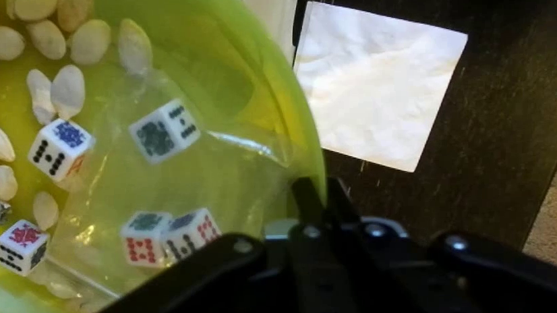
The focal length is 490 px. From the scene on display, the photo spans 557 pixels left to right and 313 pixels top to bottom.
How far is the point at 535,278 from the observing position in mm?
112

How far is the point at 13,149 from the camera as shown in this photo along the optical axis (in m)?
0.21

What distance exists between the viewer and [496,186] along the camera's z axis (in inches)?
22.82

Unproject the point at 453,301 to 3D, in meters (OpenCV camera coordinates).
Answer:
(0.032, 0.027, 0.096)

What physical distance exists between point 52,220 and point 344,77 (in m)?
0.41

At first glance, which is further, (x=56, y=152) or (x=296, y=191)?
(x=56, y=152)

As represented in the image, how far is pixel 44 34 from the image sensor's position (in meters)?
0.19

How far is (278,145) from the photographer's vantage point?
0.606 feet

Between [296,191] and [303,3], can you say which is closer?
[296,191]

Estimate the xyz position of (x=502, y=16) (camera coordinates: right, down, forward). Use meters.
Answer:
(0.219, -0.138, 0.513)

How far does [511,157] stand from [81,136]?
0.49m

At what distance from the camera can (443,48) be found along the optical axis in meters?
0.53

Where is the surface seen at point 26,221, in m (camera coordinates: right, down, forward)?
(-0.116, 0.030, 0.218)

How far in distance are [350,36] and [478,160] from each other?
0.20 metres

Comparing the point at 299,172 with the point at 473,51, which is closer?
the point at 299,172

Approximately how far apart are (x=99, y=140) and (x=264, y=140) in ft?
0.23

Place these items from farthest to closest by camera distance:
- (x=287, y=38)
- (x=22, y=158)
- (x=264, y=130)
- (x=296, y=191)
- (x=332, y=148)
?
(x=332, y=148) > (x=287, y=38) > (x=22, y=158) > (x=264, y=130) > (x=296, y=191)

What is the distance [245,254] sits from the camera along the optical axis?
4.60 inches

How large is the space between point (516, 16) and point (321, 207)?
1.481ft

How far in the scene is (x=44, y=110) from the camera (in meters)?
0.20

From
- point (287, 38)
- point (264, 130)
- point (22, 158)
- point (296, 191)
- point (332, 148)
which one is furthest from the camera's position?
point (332, 148)

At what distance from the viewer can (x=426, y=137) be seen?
57.1 cm

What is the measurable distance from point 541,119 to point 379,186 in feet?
0.59
